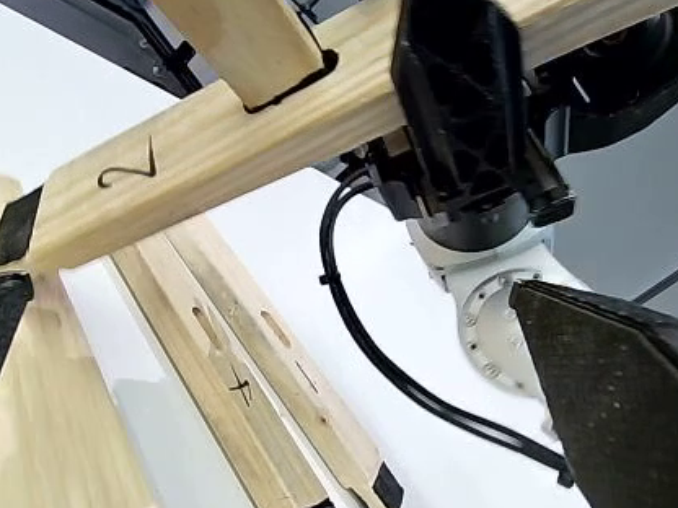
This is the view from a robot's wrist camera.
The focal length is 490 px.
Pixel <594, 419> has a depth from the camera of 3.0 in.
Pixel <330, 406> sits 12.4 in from the camera.
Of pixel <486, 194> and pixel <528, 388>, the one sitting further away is pixel <528, 388>.
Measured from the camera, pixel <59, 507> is 5.3 in away.
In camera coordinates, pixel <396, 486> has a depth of 12.9 in.
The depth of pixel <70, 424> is 6.1 in.
